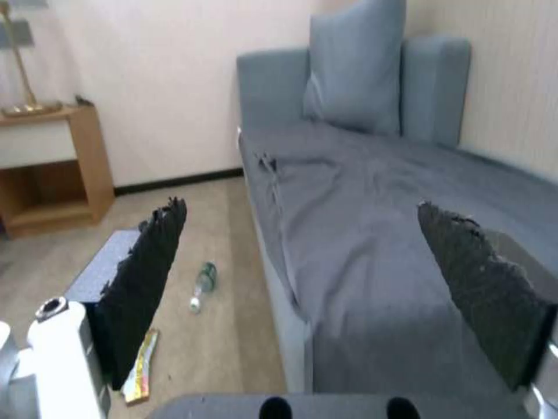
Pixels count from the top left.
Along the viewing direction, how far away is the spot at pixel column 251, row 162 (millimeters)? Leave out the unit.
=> 1038
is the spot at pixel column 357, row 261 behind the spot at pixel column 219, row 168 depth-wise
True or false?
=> False
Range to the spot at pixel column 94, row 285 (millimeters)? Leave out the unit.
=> 73
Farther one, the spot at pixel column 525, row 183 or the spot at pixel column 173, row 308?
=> spot at pixel column 173, row 308
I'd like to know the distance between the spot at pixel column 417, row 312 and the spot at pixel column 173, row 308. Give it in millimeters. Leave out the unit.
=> 798
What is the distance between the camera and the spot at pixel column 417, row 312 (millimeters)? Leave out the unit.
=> 447
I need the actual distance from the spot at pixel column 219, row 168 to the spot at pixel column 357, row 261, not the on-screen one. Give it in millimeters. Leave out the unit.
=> 1486
